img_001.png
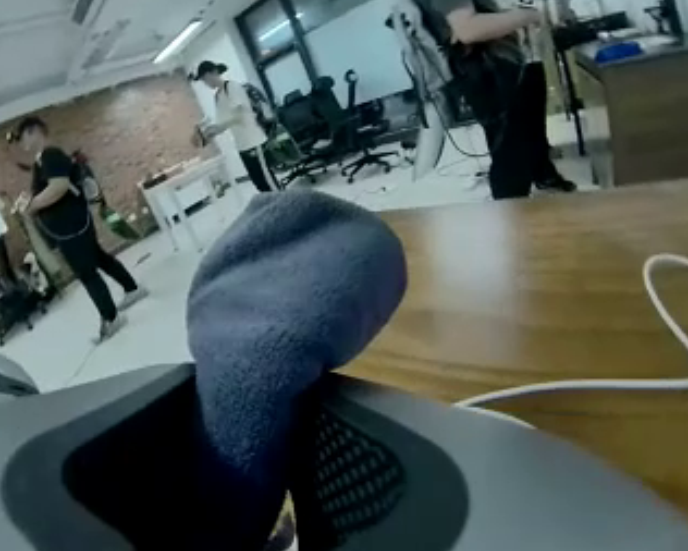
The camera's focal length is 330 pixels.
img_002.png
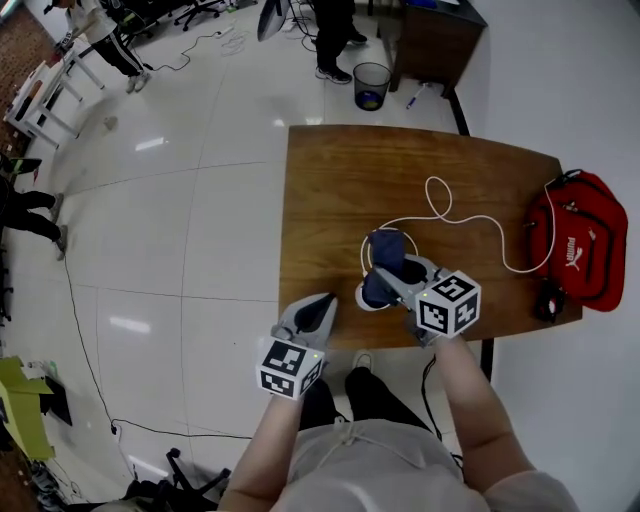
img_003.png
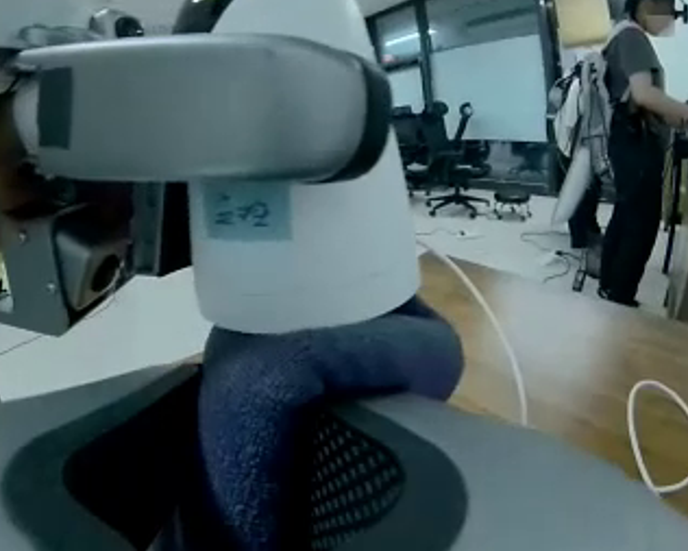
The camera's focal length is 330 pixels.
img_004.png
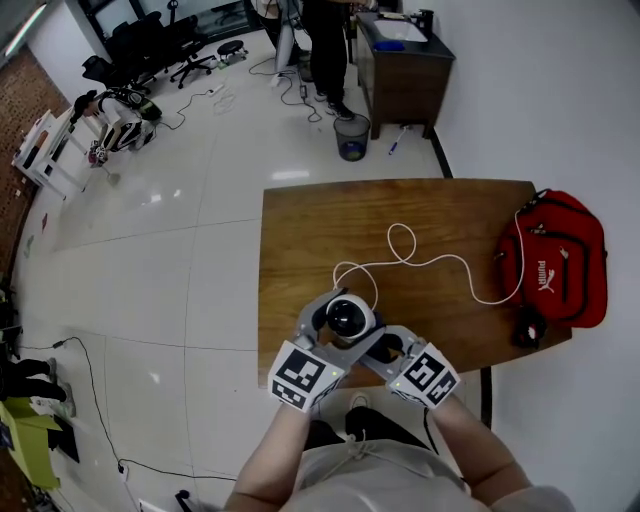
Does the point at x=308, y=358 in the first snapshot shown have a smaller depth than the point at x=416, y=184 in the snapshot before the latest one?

Yes

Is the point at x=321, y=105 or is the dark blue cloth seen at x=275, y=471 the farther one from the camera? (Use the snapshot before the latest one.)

dark blue cloth seen at x=275, y=471

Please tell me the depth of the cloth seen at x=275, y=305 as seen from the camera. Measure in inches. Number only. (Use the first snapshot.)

3.4

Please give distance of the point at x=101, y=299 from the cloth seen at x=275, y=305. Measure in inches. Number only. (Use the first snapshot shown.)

100.5

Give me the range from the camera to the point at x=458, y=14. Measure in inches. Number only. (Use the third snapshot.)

138.3

